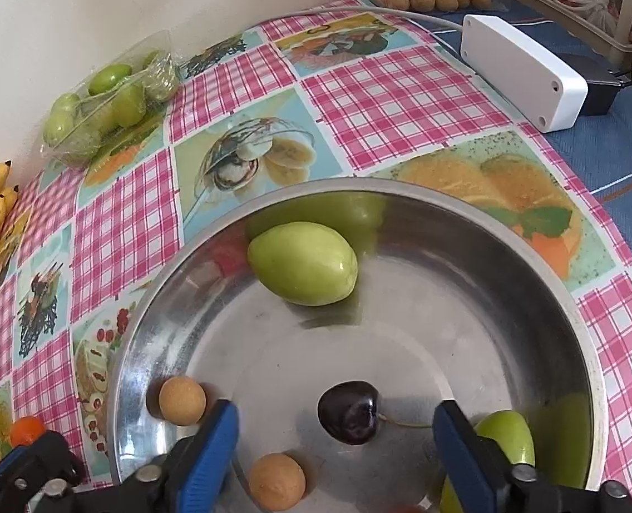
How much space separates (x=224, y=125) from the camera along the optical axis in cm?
26.3

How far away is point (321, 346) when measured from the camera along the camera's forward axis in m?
0.16

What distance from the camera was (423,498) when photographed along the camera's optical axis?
11.7 cm

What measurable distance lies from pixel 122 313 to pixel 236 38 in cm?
34.8

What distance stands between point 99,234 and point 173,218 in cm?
8.6

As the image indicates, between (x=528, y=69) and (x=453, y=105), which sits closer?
(x=528, y=69)

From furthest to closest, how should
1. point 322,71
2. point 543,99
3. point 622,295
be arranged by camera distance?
1. point 322,71
2. point 543,99
3. point 622,295

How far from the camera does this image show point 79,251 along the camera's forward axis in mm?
254

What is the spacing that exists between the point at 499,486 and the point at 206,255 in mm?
161

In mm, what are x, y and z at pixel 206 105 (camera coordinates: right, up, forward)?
(-102, 144, 286)

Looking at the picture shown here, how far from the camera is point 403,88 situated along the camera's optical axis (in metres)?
0.23

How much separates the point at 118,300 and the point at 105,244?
6.3 centimetres

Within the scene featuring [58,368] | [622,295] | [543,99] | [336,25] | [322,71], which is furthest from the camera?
[336,25]

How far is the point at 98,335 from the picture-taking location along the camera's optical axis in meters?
0.20

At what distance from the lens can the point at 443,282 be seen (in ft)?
0.51

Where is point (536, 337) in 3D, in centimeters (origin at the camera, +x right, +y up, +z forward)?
(9.5, -3.1, 12.3)

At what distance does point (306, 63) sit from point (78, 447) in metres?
0.36

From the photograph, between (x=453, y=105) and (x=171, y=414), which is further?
(x=453, y=105)

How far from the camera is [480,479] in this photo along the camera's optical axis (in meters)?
0.06

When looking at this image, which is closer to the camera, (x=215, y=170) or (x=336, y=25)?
(x=215, y=170)

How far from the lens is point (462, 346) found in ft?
0.47

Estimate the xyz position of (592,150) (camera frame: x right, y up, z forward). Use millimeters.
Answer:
(189, 86, 174)

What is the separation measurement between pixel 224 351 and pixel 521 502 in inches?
6.10
